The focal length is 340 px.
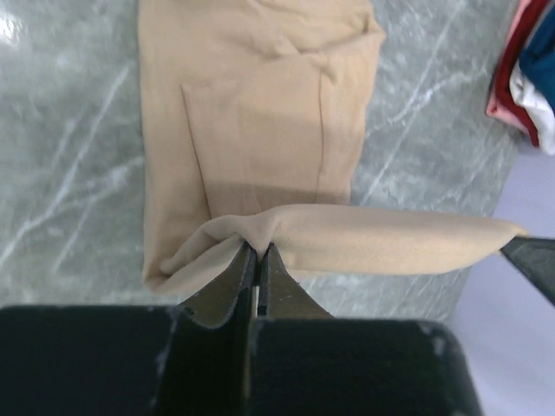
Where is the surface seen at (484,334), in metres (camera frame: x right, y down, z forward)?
(0.437, 0.262, 0.704)

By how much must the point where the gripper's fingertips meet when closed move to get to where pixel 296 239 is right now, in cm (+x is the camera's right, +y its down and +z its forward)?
(1.5, -0.4, 1.3)

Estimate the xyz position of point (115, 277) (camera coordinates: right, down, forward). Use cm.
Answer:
(-12.6, 5.3, 26.5)

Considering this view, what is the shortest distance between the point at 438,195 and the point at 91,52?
0.491m

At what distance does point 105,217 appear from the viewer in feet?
0.809

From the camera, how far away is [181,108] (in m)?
0.251

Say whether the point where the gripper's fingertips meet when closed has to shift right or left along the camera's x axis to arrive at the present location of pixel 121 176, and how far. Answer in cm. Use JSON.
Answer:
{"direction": "left", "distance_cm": 10.6}

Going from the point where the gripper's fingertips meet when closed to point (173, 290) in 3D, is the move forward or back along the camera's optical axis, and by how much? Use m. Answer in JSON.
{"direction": "forward", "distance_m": 0.106}

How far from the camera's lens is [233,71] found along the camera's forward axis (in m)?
0.266

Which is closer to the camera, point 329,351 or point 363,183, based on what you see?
point 329,351

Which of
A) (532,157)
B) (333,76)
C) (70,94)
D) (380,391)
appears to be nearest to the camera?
(380,391)

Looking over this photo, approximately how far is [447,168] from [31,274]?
527mm

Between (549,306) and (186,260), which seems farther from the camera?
(549,306)

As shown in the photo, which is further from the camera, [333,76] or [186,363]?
[333,76]

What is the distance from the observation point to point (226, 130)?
275 mm

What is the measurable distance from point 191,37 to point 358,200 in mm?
261

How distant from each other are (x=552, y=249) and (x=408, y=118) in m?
0.237

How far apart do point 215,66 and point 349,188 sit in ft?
0.640

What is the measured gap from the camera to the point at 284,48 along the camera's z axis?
0.284 m

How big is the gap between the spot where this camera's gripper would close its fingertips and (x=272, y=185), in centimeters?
17.2

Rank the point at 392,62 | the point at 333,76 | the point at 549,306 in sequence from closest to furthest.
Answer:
the point at 333,76 → the point at 392,62 → the point at 549,306

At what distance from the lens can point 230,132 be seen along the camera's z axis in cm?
27.8

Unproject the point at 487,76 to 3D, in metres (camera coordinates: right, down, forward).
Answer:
(0.319, -0.201, 0.506)

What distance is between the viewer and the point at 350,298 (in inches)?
18.48

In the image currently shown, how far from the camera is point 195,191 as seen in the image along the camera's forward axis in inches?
10.79

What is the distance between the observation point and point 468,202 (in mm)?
600

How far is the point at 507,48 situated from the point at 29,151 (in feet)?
2.025
